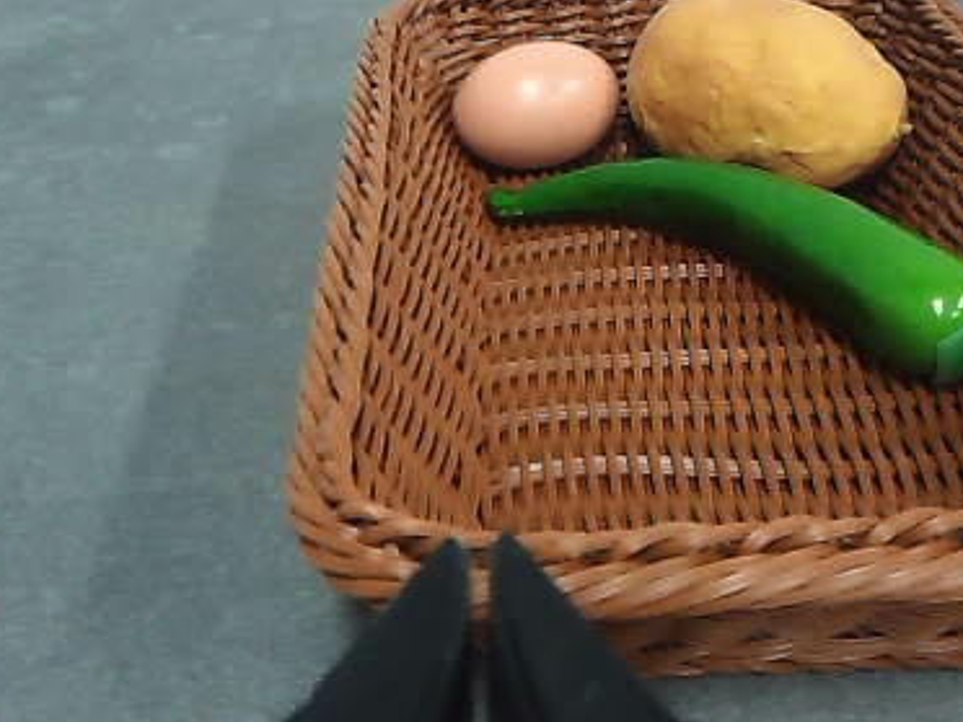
Query: After a left-right mirror of this image, would the green pepper near <912, 301> sit in the left or right half?
Result: left
Query: If the arm on the image's left takes whichever of the two is further left, which does it take, the pale pink egg-like fruit near <539, 104> or the green pepper near <912, 301>?
Result: the pale pink egg-like fruit
